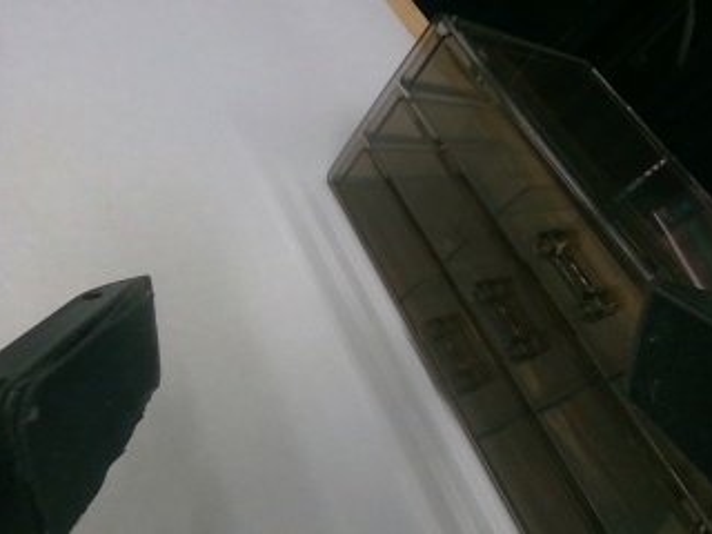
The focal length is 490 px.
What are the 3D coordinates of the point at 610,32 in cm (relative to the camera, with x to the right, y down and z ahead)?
(69.3, -63.9, 132.7)

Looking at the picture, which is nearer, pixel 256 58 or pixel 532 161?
pixel 532 161

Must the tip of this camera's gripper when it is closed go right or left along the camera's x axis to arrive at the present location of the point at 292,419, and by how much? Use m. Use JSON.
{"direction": "left", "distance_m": 0.029}

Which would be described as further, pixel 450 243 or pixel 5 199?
pixel 450 243

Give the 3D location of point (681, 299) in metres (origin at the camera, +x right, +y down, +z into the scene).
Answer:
(0.054, 0.005, 0.081)

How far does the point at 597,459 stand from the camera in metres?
0.17

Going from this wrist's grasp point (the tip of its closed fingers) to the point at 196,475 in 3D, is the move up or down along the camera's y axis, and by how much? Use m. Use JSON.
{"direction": "down", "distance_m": 0.061}

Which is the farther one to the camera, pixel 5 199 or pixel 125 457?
pixel 5 199

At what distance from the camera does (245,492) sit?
158 mm

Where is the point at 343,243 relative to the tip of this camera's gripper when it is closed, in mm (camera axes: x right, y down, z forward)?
(-12, -18, 135)

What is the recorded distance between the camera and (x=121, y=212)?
0.19 metres

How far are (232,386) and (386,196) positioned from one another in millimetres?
117

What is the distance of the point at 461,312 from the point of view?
21.2cm

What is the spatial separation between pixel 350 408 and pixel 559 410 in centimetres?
8.0

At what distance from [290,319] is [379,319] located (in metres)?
0.05

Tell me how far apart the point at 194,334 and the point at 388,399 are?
0.09 m

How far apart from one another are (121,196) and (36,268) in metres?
0.05

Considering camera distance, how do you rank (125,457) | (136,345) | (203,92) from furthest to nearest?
(203,92) > (125,457) > (136,345)

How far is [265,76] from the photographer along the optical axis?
297 millimetres

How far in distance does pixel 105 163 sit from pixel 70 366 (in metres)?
0.17

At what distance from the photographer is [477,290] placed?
200 millimetres

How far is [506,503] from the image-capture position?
8.11 inches

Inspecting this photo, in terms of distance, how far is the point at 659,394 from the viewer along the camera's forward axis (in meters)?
0.08

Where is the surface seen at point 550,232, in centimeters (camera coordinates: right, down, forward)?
(7.1, -1.3, 17.8)

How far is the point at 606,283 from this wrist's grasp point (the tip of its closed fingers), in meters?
0.10

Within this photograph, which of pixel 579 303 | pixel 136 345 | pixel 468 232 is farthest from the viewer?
pixel 468 232

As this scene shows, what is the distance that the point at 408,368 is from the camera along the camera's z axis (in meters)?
0.22
